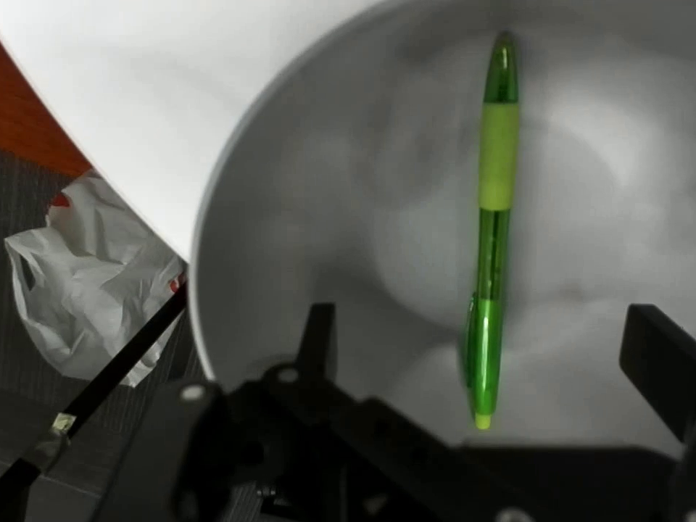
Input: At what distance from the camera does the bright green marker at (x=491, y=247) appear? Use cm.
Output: 17.2 cm
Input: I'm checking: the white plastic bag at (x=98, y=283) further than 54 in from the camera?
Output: no
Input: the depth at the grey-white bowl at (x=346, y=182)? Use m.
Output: 0.171 m
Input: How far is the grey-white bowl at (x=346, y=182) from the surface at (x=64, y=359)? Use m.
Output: 0.866 m
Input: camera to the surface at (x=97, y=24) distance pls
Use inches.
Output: 7.2 in
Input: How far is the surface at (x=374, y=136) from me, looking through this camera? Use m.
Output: 0.170 m
